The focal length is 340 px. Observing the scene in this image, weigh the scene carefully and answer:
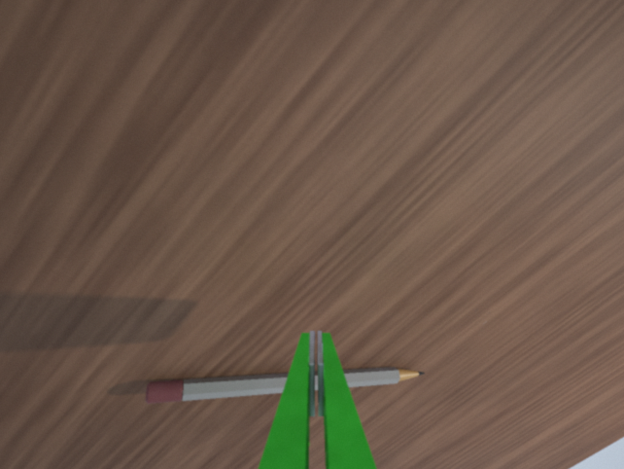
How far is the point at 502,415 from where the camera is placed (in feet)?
0.847

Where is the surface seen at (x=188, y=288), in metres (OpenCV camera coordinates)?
(-0.043, 0.019, 0.115)

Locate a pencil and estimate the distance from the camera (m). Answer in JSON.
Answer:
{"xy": [260, 384], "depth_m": 0.145}

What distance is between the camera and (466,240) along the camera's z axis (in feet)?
0.453

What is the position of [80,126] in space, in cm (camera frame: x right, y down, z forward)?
(-5.6, -2.6, 8.1)

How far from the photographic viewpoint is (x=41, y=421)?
132 millimetres

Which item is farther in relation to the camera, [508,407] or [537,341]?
[508,407]

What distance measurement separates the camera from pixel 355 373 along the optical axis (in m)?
0.163

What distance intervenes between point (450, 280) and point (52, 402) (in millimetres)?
169

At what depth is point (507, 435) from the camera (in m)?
0.287

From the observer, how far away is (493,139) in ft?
0.375

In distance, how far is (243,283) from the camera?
0.120 m

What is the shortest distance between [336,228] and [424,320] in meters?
0.077

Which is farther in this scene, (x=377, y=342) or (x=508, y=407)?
(x=508, y=407)

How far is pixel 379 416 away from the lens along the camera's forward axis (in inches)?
8.06

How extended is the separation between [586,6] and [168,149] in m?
0.125

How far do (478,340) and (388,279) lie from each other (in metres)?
0.086
